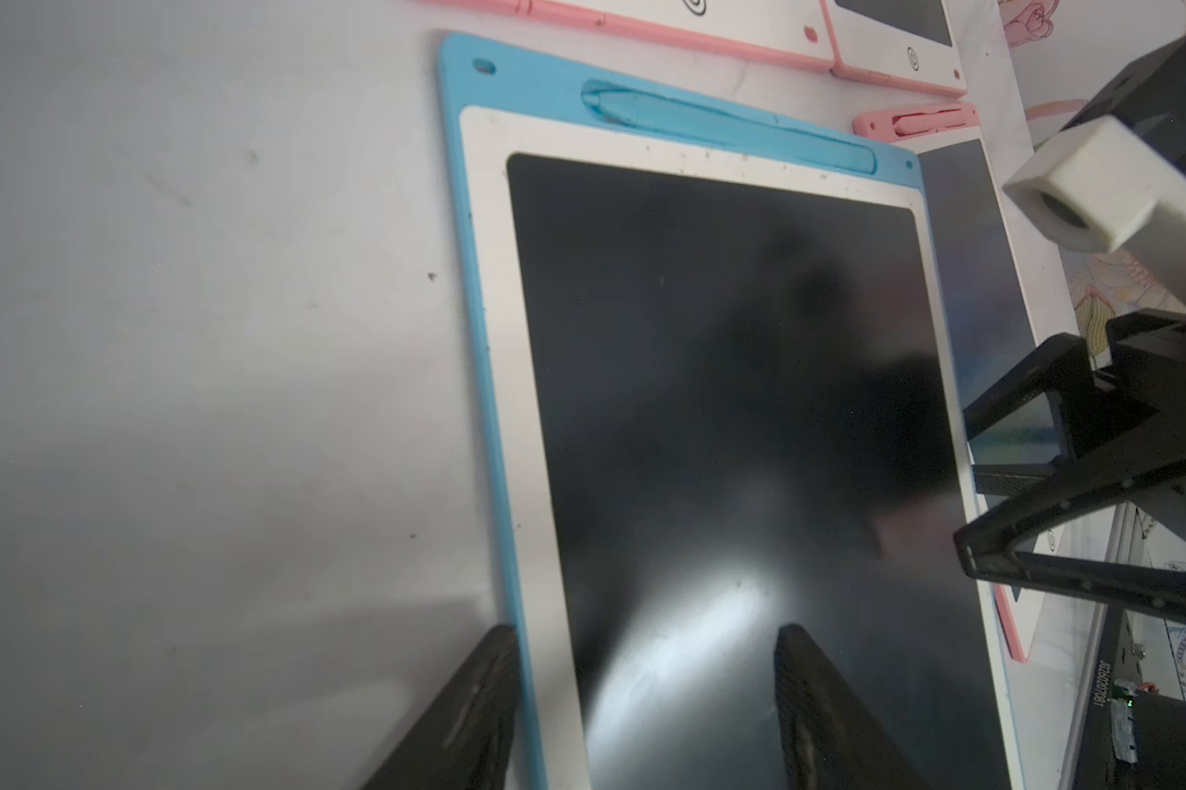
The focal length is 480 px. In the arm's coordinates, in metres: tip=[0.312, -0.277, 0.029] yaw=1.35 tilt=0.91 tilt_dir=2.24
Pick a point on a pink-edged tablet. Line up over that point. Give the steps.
Pink-edged tablet: at (748, 12)
Spot straight below the gripper: (608, 637)
Error right in the picture: about 0.056 m
Error up in the picture: about 0.189 m
Picture right, in the arm's axes = (cos(yaw), sin(yaw)) = (cos(1.35), sin(1.35)) = (0.219, 0.976)
Picture up, in the arm's axes = (-sin(yaw), cos(yaw)) = (-0.976, 0.219)
Move = error right * picture right + error up * picture up = 0.056 * (0.219, 0.976) + 0.189 * (-0.976, 0.219) = (-0.172, 0.096) m
Goal = tip + move = (0.312, -0.277) + (-0.172, 0.096) = (0.140, -0.181) m
Distance to move = sqrt((-0.172)^2 + 0.096^2) = 0.197 m
Lined up to begin with (within 0.02 m)? 0.197 >= 0.02, so no
